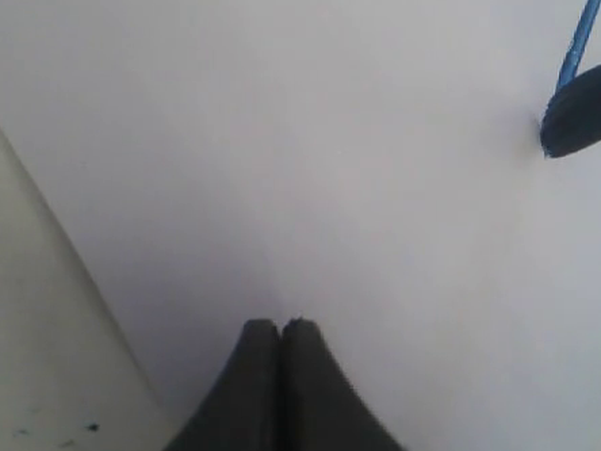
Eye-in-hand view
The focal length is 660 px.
Q: Would the paper near (247, 100) be more than 300mm from the camera in this shot? Yes or no?
A: no
Q: Would the stroke near (589, 14) be more than 400mm from the camera in this shot? Yes or no?
A: no
Q: Would the surface at (416, 378) be more than 200mm from the camera in this shot? Yes or no?
A: no
